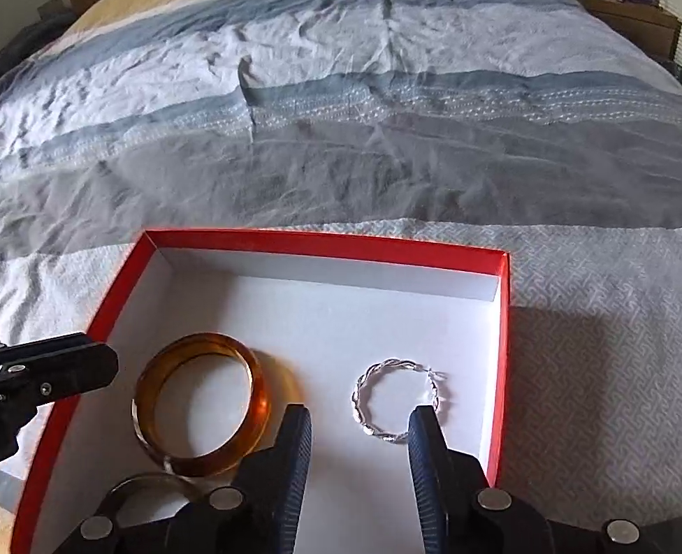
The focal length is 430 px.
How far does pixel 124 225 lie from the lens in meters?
0.32

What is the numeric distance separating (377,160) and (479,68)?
0.744 feet

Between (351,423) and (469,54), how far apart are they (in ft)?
1.49

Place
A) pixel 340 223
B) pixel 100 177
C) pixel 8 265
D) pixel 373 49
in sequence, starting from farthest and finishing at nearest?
pixel 373 49, pixel 100 177, pixel 8 265, pixel 340 223

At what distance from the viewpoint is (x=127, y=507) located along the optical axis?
0.571 ft

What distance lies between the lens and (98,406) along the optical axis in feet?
0.66

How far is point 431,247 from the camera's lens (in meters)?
0.20

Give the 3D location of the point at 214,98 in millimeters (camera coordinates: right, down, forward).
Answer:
(-146, -207, 454)

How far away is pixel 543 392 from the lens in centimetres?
17.9

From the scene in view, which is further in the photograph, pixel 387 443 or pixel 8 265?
pixel 8 265

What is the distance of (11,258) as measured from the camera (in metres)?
0.33

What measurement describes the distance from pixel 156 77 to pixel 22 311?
0.45 metres

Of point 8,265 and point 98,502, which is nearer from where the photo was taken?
point 98,502

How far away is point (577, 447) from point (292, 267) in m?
0.17

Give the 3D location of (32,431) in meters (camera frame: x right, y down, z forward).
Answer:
(-0.198, 0.093, 0.209)

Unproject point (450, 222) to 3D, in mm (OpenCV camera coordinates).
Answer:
(65, -33, 253)

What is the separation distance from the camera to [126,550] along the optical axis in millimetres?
59

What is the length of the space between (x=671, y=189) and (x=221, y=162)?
36.5cm

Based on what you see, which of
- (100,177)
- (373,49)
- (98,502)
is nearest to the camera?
(98,502)

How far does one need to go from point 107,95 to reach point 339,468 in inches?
26.53

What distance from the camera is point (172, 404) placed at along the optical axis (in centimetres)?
20.7

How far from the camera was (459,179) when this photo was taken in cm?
28.0

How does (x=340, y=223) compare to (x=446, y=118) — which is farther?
(x=446, y=118)
